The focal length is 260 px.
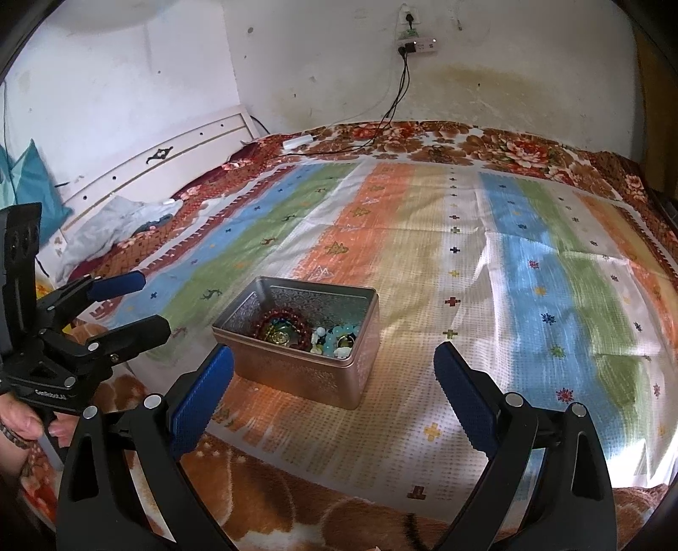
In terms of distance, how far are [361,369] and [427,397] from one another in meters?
0.067

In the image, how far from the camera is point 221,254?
47.7 cm

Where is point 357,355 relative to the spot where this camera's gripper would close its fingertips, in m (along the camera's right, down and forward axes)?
(0.013, 0.022, 0.062)

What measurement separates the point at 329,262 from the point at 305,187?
0.375m

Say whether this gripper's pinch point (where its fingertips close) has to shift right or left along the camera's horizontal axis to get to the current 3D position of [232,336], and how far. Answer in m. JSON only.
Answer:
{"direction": "left", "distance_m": 0.095}

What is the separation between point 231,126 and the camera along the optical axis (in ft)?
3.774

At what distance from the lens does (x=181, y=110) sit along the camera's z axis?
0.893 meters

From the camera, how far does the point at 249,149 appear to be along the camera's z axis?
1.130 meters

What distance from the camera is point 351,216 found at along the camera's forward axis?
1.731 ft

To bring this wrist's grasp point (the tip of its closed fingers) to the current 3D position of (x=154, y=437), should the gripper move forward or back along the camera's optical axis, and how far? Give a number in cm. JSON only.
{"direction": "back", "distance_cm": 8.1}

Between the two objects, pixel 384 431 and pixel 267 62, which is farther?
pixel 267 62

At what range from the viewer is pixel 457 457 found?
154mm

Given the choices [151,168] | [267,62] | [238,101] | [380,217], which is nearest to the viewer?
[380,217]

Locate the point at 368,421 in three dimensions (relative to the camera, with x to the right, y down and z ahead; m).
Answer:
(0.026, 0.124, 0.200)

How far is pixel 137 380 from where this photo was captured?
0.559ft

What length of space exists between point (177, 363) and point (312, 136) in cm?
116.8

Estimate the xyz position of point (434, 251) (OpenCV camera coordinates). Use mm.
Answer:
(154, -42, 393)

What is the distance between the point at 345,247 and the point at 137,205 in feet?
2.769

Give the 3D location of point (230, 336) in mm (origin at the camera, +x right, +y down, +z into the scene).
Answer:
(-97, 53, 218)

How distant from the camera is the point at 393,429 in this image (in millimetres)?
187

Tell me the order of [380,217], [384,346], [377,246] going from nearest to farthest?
[384,346] < [377,246] < [380,217]

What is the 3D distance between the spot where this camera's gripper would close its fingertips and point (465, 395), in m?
0.067

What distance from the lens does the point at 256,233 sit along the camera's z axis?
52.5cm

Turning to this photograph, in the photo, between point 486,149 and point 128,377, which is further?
point 486,149

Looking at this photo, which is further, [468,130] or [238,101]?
[238,101]

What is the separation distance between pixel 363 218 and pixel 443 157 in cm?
52.0

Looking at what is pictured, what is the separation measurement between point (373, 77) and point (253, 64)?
27.53 inches
